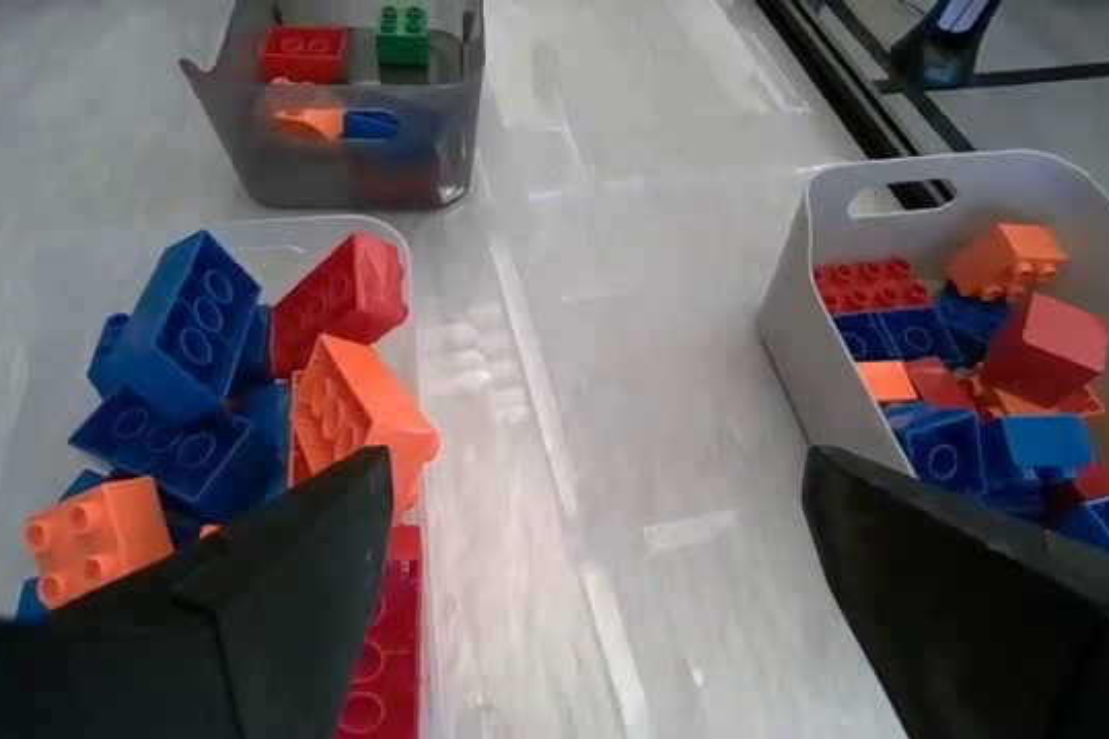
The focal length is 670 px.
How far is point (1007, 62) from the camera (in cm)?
208.6
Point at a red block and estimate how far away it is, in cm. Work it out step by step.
Position in the image: (1048, 350)
Edge pixels: (1030, 399), (1066, 305)
Apparent span = √((1066 − 1030)² + (399 − 305)²) = 101 px
Real span ≈ 4.1 cm
Depth = focal length × real span ÷ apparent span = 670 × 4.1 ÷ 101 = 27.2 cm
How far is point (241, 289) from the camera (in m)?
0.270
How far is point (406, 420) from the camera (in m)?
0.189
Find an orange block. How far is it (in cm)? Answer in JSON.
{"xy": [97, 536], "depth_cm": 19.9}
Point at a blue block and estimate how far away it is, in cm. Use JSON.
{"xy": [173, 357], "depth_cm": 21.9}
